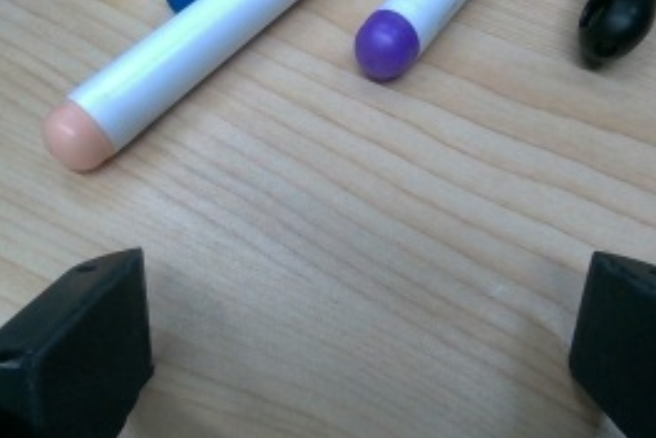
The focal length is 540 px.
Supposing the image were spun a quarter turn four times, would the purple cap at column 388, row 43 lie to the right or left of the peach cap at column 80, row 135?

right

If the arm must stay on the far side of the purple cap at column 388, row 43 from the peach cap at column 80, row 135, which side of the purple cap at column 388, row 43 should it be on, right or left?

right

